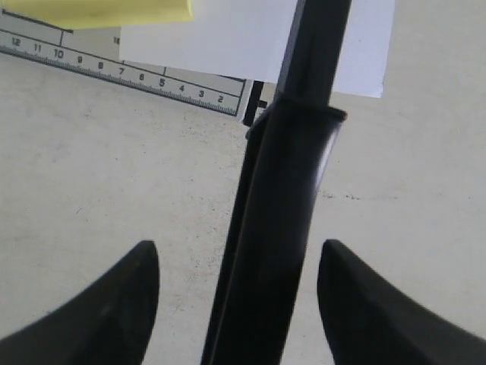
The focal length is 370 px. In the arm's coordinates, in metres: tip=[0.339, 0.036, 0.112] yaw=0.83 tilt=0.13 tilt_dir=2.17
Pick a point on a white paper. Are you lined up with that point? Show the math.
White paper: pixel (235, 38)
Going straight down, the gripper lands at: (240, 265)
Error right in the image ~ -0.001 m
Error up in the image ~ 0.078 m
Image right, in the arm's axes = (cos(yaw), sin(yaw)) = (cos(0.83), sin(0.83)) = (0.675, 0.738)
Image up, in the arm's axes = (-sin(yaw), cos(yaw)) = (-0.738, 0.675)
Move = error right * image right + error up * image up = -0.001 * (0.675, 0.738) + 0.078 * (-0.738, 0.675) = (-0.058, 0.052) m
Target = tip + move = (0.339, 0.036) + (-0.058, 0.052) = (0.281, 0.088) m
Distance to move = sqrt((-0.058)**2 + 0.052**2) = 0.078 m
Lined up (within 0.02 m)? 0.078 >= 0.02, so no
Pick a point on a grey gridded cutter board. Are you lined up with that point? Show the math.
Grey gridded cutter board: pixel (86, 52)
Going straight down, the gripper lands at: (240, 265)
Error right in the image ~ -0.072 m
Error up in the image ~ 0.068 m
Image right, in the arm's axes = (cos(yaw), sin(yaw)) = (cos(0.83), sin(0.83)) = (0.675, 0.738)
Image up, in the arm's axes = (-sin(yaw), cos(yaw)) = (-0.738, 0.675)
Move = error right * image right + error up * image up = -0.072 * (0.675, 0.738) + 0.068 * (-0.738, 0.675) = (-0.099, -0.007) m
Target = tip + move = (0.339, 0.036) + (-0.099, -0.007) = (0.240, 0.029) m
Distance to move = sqrt((-0.099)**2 + (-0.007)**2) = 0.099 m
Lined up (within 0.02 m)? 0.099 >= 0.02, so no
